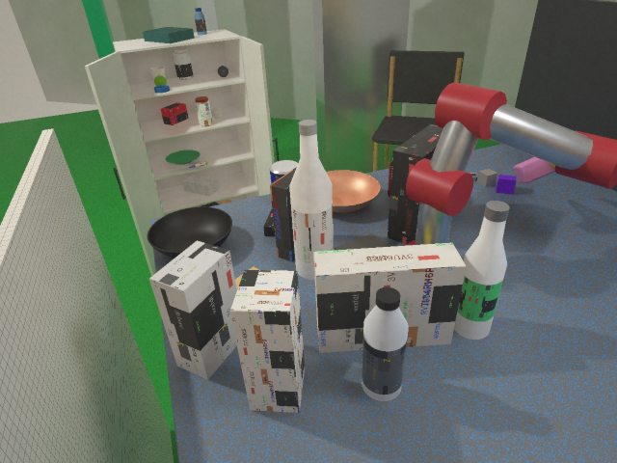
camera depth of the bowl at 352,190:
111.2 centimeters
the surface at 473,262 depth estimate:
62.2 centimeters
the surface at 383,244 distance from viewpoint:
91.6 centimeters
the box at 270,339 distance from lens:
51.5 centimeters
